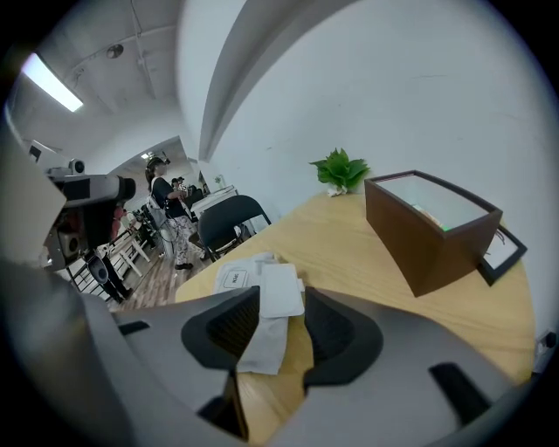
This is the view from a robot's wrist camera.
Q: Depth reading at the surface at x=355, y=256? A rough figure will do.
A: The picture puts the surface at x=355, y=256 at a depth of 0.21 metres.
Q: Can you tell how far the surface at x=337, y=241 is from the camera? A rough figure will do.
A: The depth of the surface at x=337, y=241 is 0.26 metres.
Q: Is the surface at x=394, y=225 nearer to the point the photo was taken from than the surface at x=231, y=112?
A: yes
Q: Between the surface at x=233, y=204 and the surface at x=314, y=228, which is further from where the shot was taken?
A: Looking at the surface at x=314, y=228 and the surface at x=233, y=204, the one further back is the surface at x=233, y=204.
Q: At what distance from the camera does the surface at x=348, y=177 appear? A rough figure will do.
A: The surface at x=348, y=177 sits 0.39 metres from the camera.
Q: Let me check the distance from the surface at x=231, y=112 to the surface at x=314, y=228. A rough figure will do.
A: Taking depth into account, the surface at x=231, y=112 and the surface at x=314, y=228 are 1.09 metres apart.
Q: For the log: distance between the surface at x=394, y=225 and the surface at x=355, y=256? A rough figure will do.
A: distance from the surface at x=394, y=225 to the surface at x=355, y=256 is roughly 0.08 metres
